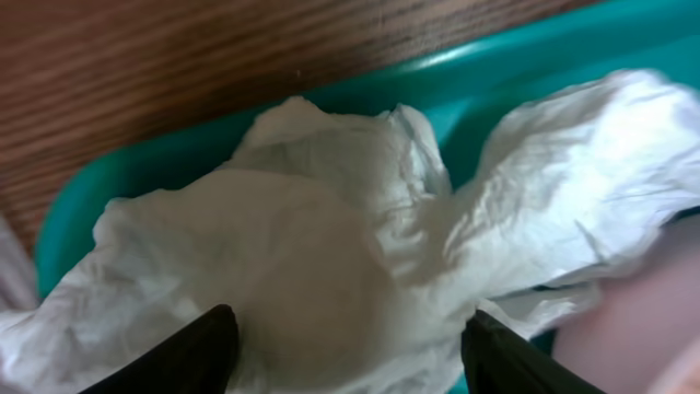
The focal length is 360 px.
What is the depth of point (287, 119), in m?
0.095
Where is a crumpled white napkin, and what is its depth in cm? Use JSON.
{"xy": [361, 229], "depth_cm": 9.2}
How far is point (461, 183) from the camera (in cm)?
10.7
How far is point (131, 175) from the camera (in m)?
0.105
